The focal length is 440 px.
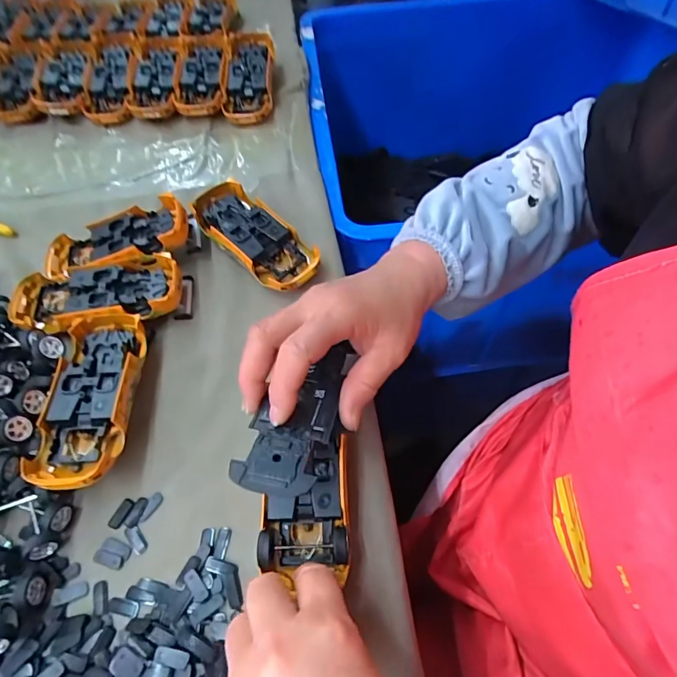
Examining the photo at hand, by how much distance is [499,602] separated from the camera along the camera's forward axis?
0.358 meters

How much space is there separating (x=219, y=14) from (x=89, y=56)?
0.185 meters

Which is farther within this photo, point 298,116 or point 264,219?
point 298,116

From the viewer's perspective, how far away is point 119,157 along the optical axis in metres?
0.481

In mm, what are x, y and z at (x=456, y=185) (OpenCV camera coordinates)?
(93, -121, 347)

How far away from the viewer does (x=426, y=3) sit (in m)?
0.688

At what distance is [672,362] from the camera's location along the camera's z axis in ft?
0.647

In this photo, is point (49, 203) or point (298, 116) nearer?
point (49, 203)

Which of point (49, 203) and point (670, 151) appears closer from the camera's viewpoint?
point (670, 151)

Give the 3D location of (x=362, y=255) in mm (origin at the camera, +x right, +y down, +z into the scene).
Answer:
(24, -84, 444)

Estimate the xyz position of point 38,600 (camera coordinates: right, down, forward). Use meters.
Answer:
(-0.177, 0.154, 0.260)

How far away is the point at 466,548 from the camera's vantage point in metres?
0.392

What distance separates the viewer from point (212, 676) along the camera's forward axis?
0.240m

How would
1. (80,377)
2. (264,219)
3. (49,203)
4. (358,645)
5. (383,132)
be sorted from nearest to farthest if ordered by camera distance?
(358,645), (80,377), (264,219), (49,203), (383,132)

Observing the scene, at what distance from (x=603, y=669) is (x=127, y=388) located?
373 millimetres

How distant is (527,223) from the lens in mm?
321

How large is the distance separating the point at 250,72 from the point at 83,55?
216 millimetres

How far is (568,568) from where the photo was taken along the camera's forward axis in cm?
31.6

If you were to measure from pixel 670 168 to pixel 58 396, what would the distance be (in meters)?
0.407

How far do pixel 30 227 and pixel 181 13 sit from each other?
37.2cm

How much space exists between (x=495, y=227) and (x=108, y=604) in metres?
0.350

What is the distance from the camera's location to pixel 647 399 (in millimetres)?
199

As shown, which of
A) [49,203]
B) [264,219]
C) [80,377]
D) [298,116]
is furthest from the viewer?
[298,116]
